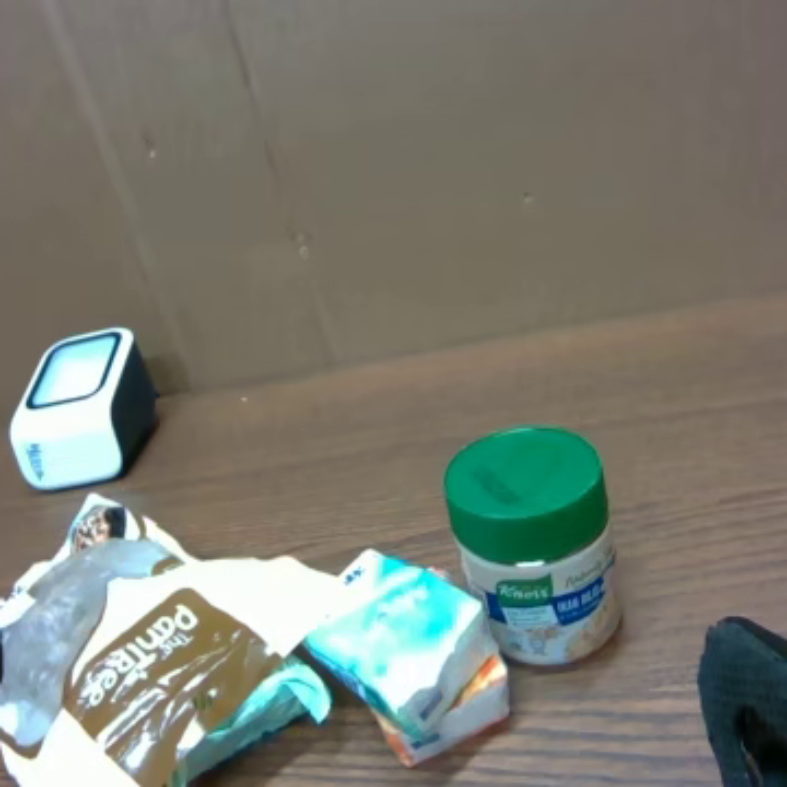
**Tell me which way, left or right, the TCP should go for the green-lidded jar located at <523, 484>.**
Right.

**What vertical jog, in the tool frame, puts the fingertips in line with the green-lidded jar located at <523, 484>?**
Down: 80 mm.

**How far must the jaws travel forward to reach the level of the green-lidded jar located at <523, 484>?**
169 mm.

